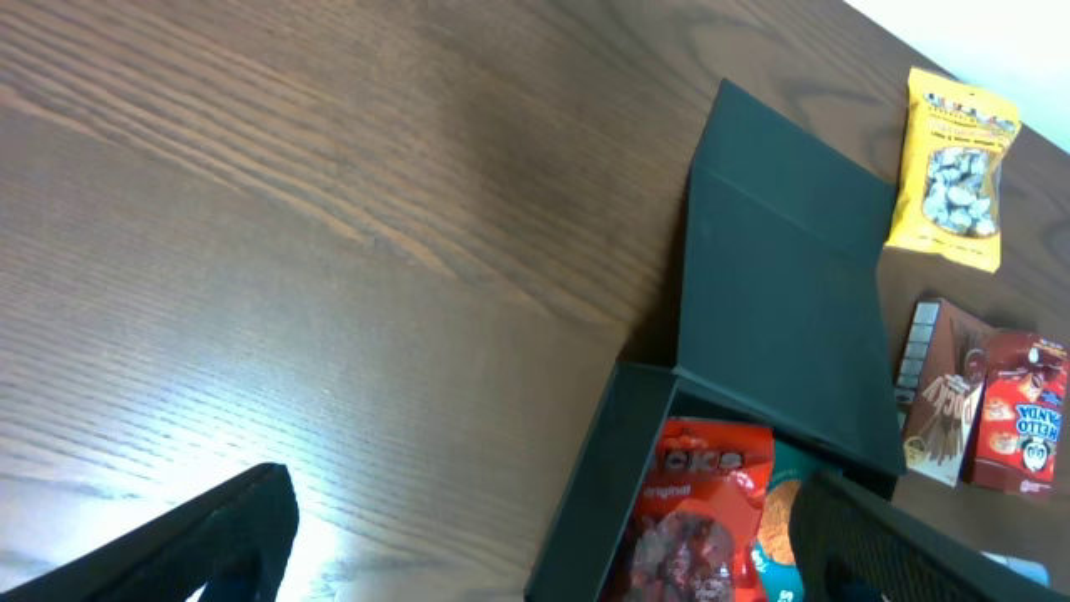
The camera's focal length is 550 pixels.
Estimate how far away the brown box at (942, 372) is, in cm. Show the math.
Physical size ≈ 14.8 cm
Edge pixels: (916, 470), (960, 309)
Size in the image = √((960 - 916)² + (470 - 309)²) = 167 px
Distance from the camera = focal length · physical size / size in the image = 550 · 14.8 / 167 = 48.7 cm
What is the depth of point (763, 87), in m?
0.445
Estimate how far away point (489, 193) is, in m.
0.376
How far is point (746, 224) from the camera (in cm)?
41.6
